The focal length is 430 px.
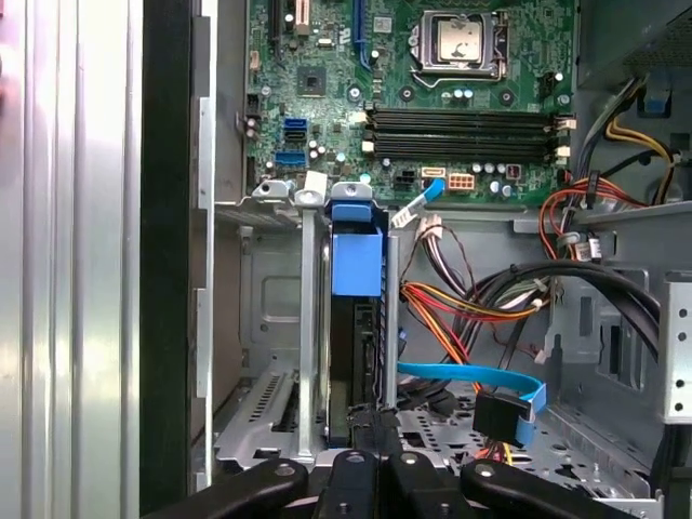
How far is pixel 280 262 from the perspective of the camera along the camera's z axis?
338 mm

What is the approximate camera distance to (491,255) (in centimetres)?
33.8

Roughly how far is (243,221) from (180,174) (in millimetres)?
126

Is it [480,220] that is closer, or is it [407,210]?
[407,210]

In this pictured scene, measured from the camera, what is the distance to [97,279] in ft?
1.12

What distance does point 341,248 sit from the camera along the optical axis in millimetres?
183

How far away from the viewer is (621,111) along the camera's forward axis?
11.99 inches

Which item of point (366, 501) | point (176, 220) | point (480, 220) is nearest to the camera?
point (366, 501)

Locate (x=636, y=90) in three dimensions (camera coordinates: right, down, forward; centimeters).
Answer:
(21.3, -12.8, 30.9)

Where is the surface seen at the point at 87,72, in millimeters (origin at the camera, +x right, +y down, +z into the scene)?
(-206, -152, 336)

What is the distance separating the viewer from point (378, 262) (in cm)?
18.4

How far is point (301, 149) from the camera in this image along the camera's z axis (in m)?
0.32

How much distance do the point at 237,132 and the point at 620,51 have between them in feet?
0.87

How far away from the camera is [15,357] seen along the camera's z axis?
340 millimetres

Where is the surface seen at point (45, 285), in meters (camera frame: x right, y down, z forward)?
(-0.241, 0.017, 0.339)

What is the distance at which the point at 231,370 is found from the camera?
0.30 metres

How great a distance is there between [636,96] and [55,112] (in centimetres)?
44.4

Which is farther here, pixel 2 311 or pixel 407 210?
pixel 2 311

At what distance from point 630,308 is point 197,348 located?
221 mm

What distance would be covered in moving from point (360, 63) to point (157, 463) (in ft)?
0.95

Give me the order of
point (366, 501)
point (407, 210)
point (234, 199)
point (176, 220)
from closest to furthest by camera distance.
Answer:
point (366, 501) → point (176, 220) → point (407, 210) → point (234, 199)

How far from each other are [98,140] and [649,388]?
41.6 centimetres

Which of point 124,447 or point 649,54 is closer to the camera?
point 649,54
